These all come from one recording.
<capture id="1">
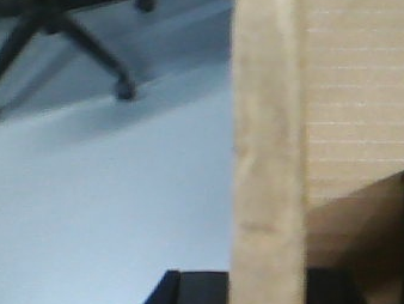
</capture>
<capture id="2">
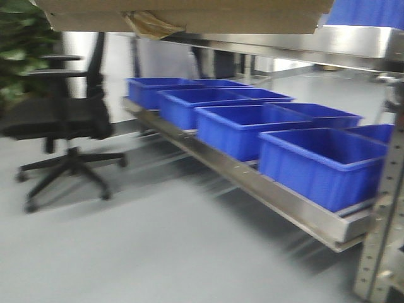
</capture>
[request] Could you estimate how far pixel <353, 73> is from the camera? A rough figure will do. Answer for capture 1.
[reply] 10 inches
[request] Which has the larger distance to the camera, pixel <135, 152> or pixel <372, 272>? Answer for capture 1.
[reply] pixel <135, 152>
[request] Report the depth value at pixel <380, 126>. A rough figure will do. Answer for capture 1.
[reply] 10 inches
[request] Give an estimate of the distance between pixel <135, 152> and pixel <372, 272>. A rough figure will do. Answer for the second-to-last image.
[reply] 33 inches
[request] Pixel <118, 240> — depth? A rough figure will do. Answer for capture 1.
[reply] 42 inches
